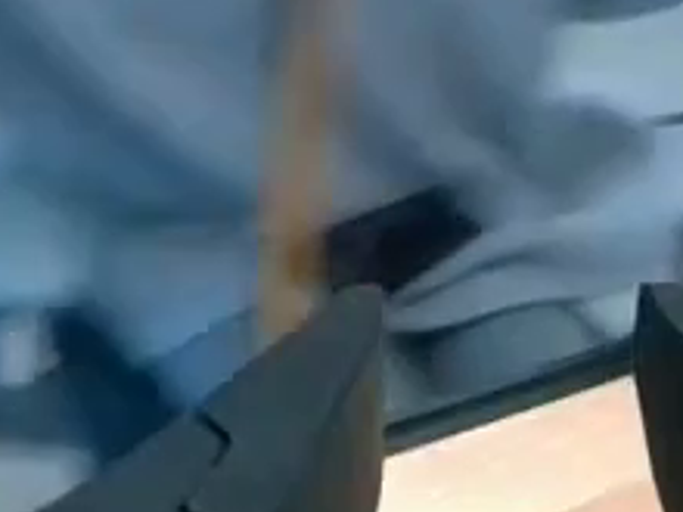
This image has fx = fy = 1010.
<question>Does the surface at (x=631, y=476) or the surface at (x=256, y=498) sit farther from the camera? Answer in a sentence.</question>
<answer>The surface at (x=631, y=476), it's more distant.</answer>
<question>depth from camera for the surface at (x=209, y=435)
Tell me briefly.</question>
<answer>Estimated at 7.3 centimeters.</answer>
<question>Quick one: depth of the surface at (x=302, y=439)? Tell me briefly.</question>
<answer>Roughly 7.1 centimeters from the viewpoint.</answer>
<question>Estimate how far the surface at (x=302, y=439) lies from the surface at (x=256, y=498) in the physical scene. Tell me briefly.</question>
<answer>Around 0.8 centimeters, point to point.</answer>
